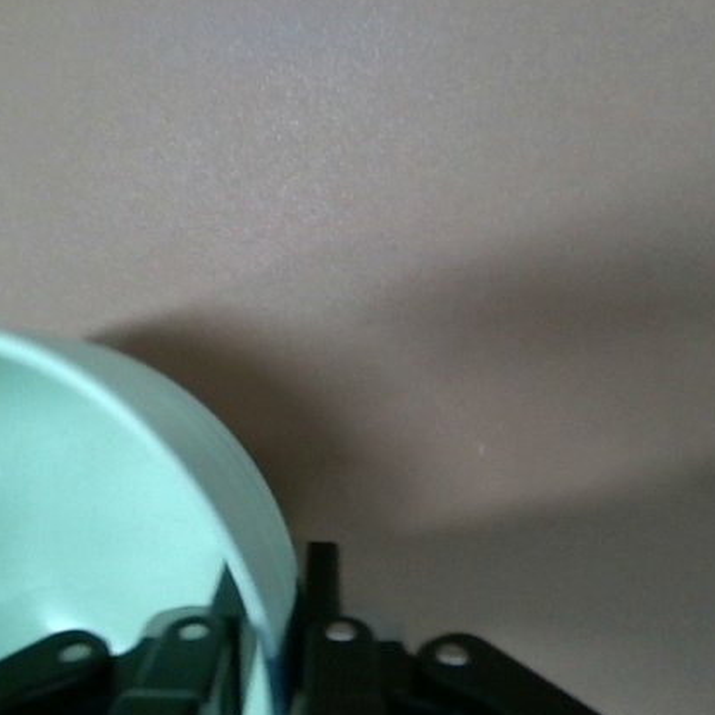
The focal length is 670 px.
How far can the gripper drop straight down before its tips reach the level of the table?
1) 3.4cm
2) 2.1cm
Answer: 2)
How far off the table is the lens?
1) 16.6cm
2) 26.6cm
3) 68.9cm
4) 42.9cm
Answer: 1)
